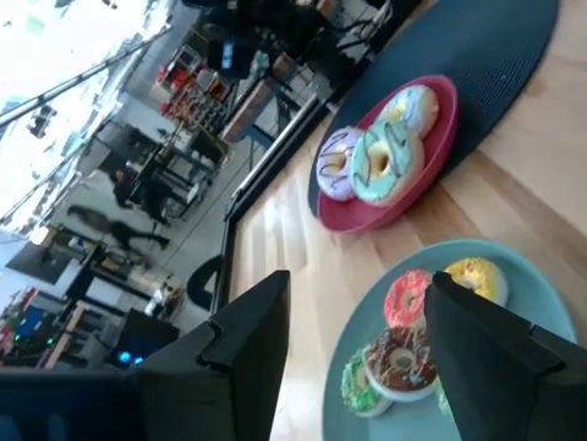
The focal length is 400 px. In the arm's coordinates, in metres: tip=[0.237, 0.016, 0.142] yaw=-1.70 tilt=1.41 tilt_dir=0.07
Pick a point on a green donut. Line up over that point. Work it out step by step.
Green donut: pixel (362, 398)
Going straight down, the gripper lands: right of the picture
Gap right in the picture ~ -0.127 m
Gap up in the picture ~ 0.076 m
Picture right, in the arm's axes = (cos(yaw), sin(yaw)) = (cos(-1.70), sin(-1.70)) = (-0.129, -0.992)
Picture up, in the arm's axes = (-sin(yaw), cos(yaw)) = (0.992, -0.129)
Move = gap right * picture right + gap up * picture up = -0.127 * (-0.129, -0.992) + 0.076 * (0.992, -0.129) = (0.092, 0.116) m
New position = tip + move = (0.237, 0.016) + (0.092, 0.116) = (0.329, 0.132) m
Distance to move = sqrt(0.092**2 + 0.116**2) = 0.148 m
Lined up before the move (within 0.02 m)? 0.148 >= 0.02, so no
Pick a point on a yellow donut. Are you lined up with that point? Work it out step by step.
Yellow donut: pixel (473, 271)
Going straight down, the gripper lands: right of the picture
Gap right in the picture ~ -0.018 m
Gap up in the picture ~ 0.112 m
Picture right, in the arm's axes = (cos(yaw), sin(yaw)) = (cos(-1.70), sin(-1.70)) = (-0.129, -0.992)
Picture up, in the arm's axes = (-sin(yaw), cos(yaw)) = (0.992, -0.129)
Move = gap right * picture right + gap up * picture up = -0.018 * (-0.129, -0.992) + 0.112 * (0.992, -0.129) = (0.113, 0.003) m
New position = tip + move = (0.237, 0.016) + (0.113, 0.003) = (0.350, 0.019) m
Distance to move = sqrt(0.113**2 + 0.003**2) = 0.113 m
Lined up (within 0.02 m)? 0.113 >= 0.02, so no
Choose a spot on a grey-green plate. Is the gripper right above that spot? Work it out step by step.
Grey-green plate: pixel (411, 422)
Going straight down, the gripper lands: right of the picture
Gap right in the picture ~ -0.104 m
Gap up in the picture ~ 0.057 m
Picture right, in the arm's axes = (cos(yaw), sin(yaw)) = (cos(-1.70), sin(-1.70)) = (-0.129, -0.992)
Picture up, in the arm's axes = (-sin(yaw), cos(yaw)) = (0.992, -0.129)
Move = gap right * picture right + gap up * picture up = -0.104 * (-0.129, -0.992) + 0.057 * (0.992, -0.129) = (0.070, 0.096) m
New position = tip + move = (0.237, 0.016) + (0.070, 0.096) = (0.307, 0.112) m
Distance to move = sqrt(0.070**2 + 0.096**2) = 0.119 m
Lined up (within 0.02 m)? 0.119 >= 0.02, so no
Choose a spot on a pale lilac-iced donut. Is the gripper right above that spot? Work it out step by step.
Pale lilac-iced donut: pixel (334, 158)
Going straight down, the gripper lands: right of the picture
Gap right in the picture ~ -0.101 m
Gap up in the picture ~ 0.355 m
Picture right, in the arm's axes = (cos(yaw), sin(yaw)) = (cos(-1.70), sin(-1.70)) = (-0.129, -0.992)
Picture up, in the arm's axes = (-sin(yaw), cos(yaw)) = (0.992, -0.129)
Move = gap right * picture right + gap up * picture up = -0.101 * (-0.129, -0.992) + 0.355 * (0.992, -0.129) = (0.365, 0.054) m
New position = tip + move = (0.237, 0.016) + (0.365, 0.054) = (0.602, 0.070) m
Distance to move = sqrt(0.365**2 + 0.054**2) = 0.369 m
Lined up (within 0.02 m)? 0.369 >= 0.02, so no
